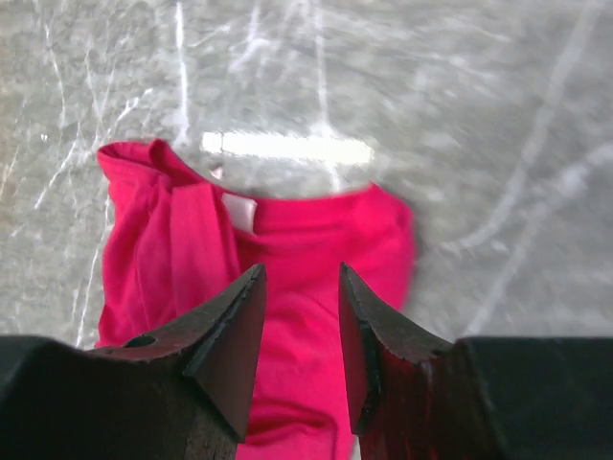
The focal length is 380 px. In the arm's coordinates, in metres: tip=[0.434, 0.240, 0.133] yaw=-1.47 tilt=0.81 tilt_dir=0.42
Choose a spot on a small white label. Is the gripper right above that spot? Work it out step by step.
Small white label: pixel (241, 208)
Spot straight below the gripper: (356, 239)
Gap right in the picture ≈ -0.082 m
Gap up in the picture ≈ 0.018 m
Picture right, in the arm's axes = (cos(yaw), sin(yaw)) = (cos(-1.47), sin(-1.47)) = (0.101, -0.995)
Picture up, in the arm's axes = (-sin(yaw), cos(yaw)) = (0.995, 0.101)
Move = gap right × picture right + gap up × picture up = -0.082 × (0.101, -0.995) + 0.018 × (0.995, 0.101) = (0.010, 0.083) m
Target = tip + move = (0.434, 0.240) + (0.010, 0.083) = (0.444, 0.323) m
Distance to move = √(0.010² + 0.083²) = 0.084 m
Lined up (within 0.02 m)? 0.084 ≥ 0.02, so no
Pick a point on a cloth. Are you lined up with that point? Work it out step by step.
Cloth: pixel (175, 249)
Spot straight below the gripper: (356, 239)
Gap right in the picture ≈ -0.119 m
Gap up in the picture ≈ -0.009 m
Picture right, in the arm's axes = (cos(yaw), sin(yaw)) = (cos(-1.47), sin(-1.47)) = (0.101, -0.995)
Picture up, in the arm's axes = (-sin(yaw), cos(yaw)) = (0.995, 0.101)
Move = gap right × picture right + gap up × picture up = -0.119 × (0.101, -0.995) + (-0.009) × (0.995, 0.101) = (-0.021, 0.117) m
Target = tip + move = (0.434, 0.240) + (-0.021, 0.117) = (0.413, 0.357) m
Distance to move = √((-0.021)² + 0.117²) = 0.119 m
Lined up (within 0.02 m)? 0.119 ≥ 0.02, so no
